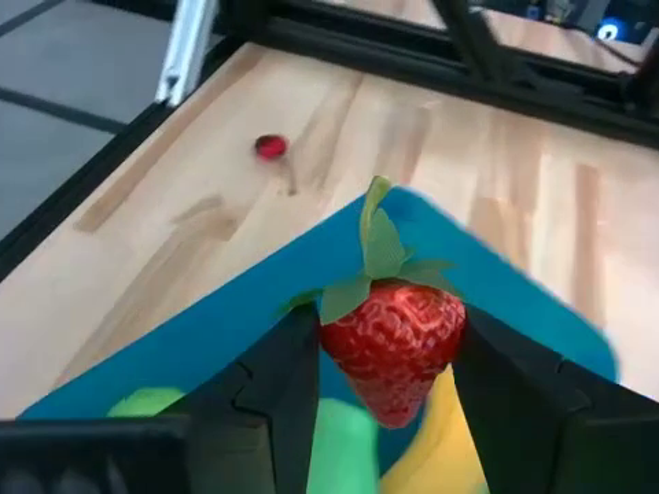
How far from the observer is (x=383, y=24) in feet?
1.331

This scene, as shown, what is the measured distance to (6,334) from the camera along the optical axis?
22.6cm

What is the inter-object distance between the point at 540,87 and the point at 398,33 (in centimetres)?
13.5

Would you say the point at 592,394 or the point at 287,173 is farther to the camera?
the point at 287,173

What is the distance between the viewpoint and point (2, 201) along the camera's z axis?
4.417 ft

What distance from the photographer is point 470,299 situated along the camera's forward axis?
20.4cm

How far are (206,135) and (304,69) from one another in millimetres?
115

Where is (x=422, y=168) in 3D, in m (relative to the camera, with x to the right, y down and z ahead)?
(0.067, -0.056, 0.317)

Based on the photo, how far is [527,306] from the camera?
18.3cm

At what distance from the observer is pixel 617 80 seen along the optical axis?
36.4cm

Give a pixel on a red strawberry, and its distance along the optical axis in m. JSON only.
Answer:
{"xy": [389, 330], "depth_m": 0.089}

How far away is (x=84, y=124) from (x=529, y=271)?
1.681 m

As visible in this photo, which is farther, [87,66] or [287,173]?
[87,66]

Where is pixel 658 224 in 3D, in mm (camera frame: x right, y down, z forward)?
(228, -16, 295)

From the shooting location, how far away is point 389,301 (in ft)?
0.300

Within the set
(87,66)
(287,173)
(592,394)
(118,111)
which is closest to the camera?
(592,394)

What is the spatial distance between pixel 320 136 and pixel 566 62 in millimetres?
237

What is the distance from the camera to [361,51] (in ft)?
1.248
